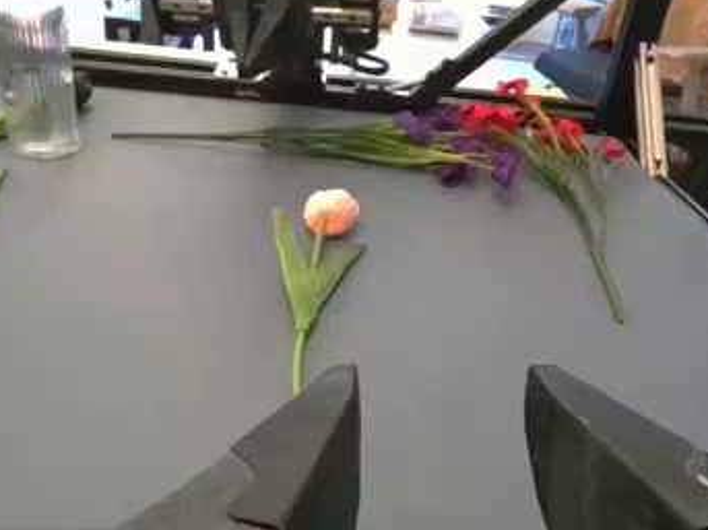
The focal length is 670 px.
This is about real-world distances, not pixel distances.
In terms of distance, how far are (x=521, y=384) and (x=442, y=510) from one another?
0.101m

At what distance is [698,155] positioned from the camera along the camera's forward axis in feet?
2.480

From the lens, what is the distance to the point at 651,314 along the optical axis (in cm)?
42.3

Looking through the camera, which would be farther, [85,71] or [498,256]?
[85,71]

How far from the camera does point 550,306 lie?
1.381 ft

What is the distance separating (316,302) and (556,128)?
1.275 feet

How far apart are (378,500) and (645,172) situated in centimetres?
51.3

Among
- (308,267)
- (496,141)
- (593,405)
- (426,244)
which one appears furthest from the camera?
(496,141)

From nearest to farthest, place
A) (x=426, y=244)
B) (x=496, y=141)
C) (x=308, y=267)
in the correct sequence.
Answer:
(x=308, y=267) → (x=426, y=244) → (x=496, y=141)

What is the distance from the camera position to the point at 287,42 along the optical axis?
0.533 m

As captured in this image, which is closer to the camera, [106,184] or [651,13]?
[106,184]

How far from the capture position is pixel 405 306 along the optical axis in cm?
40.5

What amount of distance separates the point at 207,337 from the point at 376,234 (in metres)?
0.167

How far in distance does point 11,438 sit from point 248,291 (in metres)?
0.154

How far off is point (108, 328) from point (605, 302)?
30.4cm

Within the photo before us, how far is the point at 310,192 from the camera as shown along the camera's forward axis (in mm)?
531

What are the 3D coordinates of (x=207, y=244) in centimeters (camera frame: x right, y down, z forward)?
(-9.6, -1.3, 44.6)

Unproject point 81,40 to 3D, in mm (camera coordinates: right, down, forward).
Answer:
(-315, -261, 793)

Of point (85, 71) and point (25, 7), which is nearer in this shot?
point (25, 7)

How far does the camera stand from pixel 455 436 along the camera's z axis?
31.1 centimetres

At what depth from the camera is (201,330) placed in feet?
1.187

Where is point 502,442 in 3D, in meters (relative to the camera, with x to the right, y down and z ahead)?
(0.070, 0.083, 0.309)

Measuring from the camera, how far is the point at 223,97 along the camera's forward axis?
2.346ft
